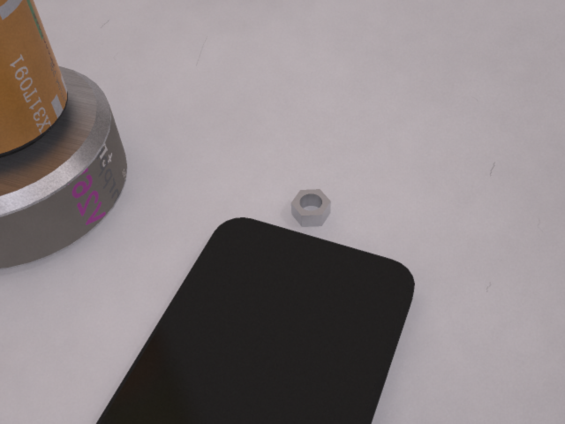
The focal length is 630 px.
Estimate the camera's range to the nut located at column 307, row 200. (in inches)
9.5 in.
Say the depth of point column 48, row 54. (in inches)
8.4 in.
How far is the nut located at column 307, row 200 located from point column 412, row 145, in inches?
2.1 in.
Do you think point column 53, row 234 or point column 305, row 392 is closer to the camera?
Point column 305, row 392.
Measure point column 151, row 413 to point column 48, row 54, straight line. (in inches)
4.8 in.
Which one is closer to the lens, point column 151, row 413 or point column 412, row 145, in this image?
Point column 151, row 413.
Checking: how far is point column 292, row 315 from my camera right now, in inches?
7.9 in.
